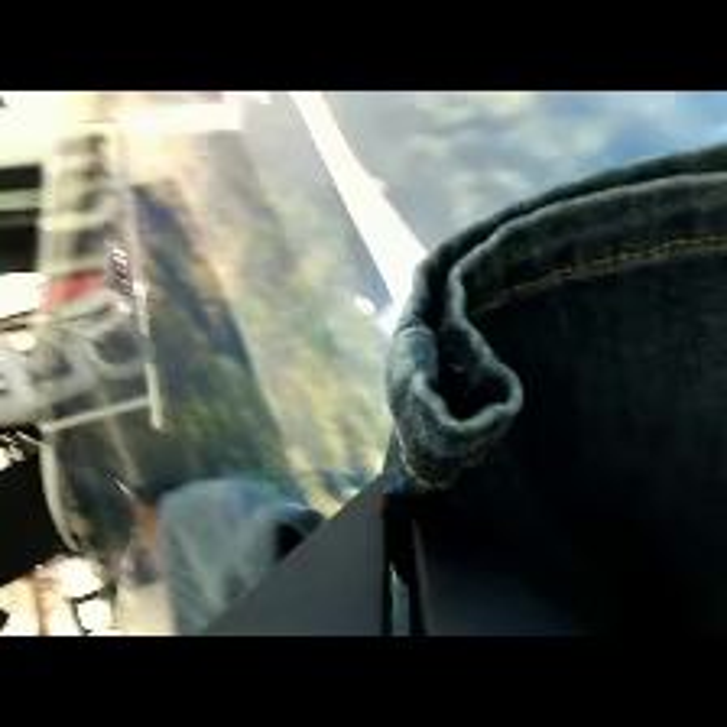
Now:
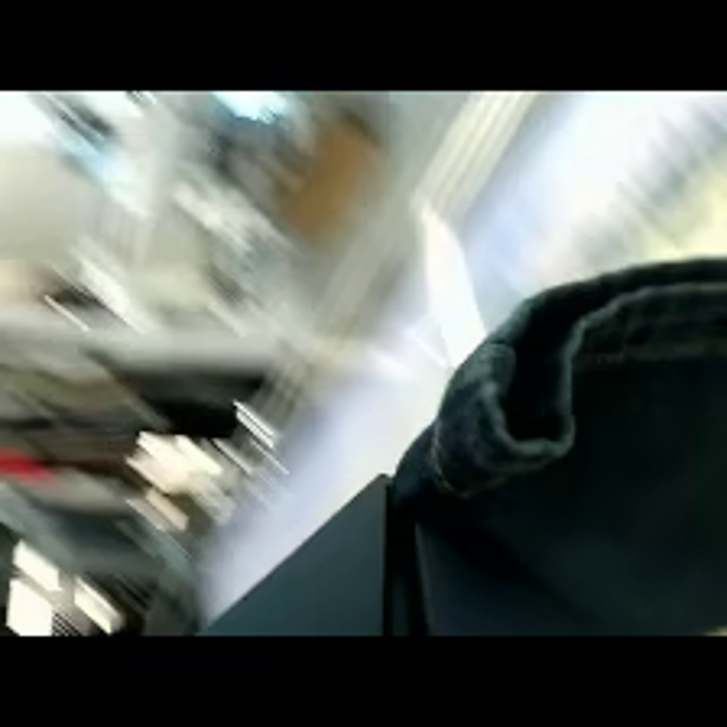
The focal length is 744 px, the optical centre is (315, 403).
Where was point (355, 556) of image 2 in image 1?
on the gripper
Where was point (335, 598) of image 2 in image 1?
on the gripper
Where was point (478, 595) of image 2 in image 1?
on the gripper
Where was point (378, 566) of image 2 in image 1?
on the gripper
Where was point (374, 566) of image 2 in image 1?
on the gripper
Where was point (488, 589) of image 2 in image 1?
on the gripper
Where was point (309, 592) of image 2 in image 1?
on the gripper
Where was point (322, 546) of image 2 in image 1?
on the gripper
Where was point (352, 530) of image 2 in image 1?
on the gripper
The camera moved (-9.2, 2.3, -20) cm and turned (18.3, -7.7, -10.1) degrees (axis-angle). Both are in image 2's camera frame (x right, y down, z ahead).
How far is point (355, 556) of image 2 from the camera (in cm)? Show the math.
Same point in image 1: it moves with the camera, so can't triangulate
Depth by eye ≈ 12.1 cm
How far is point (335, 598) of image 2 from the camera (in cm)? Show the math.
Same point in image 1: it moves with the camera, so can't triangulate
Depth by eye ≈ 10.7 cm
